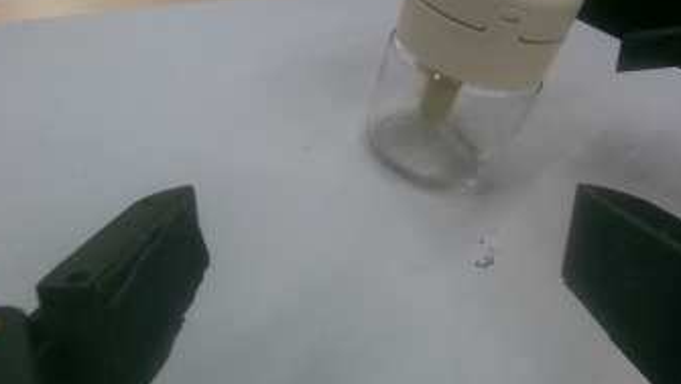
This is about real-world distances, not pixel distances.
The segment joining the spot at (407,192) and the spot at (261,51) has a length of 0.160 m.
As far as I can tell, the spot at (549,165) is 0.292 m from the camera.
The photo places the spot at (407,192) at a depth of 0.244 m.
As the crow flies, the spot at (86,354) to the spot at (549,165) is 0.292 m.
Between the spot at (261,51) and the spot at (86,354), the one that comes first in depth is the spot at (86,354).
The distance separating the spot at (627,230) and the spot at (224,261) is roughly 0.152 m.
